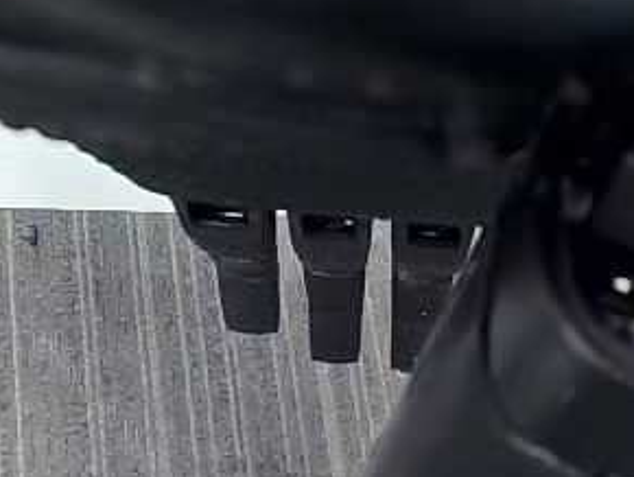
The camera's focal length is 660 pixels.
1. What's the 3D distance point (379, 191) to point (114, 397)?
(1) 2767 mm
(2) 1674 mm
(3) 1013 mm
(4) 613 mm
4
2. i need the depth for point (114, 397)
(1) 639 mm
(2) 1181 mm
(3) 346 mm
(4) 187 mm
1
3. Less than 40 mm from the camera: is that where point (429, 454) is?
(1) Yes
(2) No
2
4. What distance separates point (385, 51) from the camera?
(1) 32 mm
(2) 88 mm
(3) 53 mm
(4) 19 mm
3
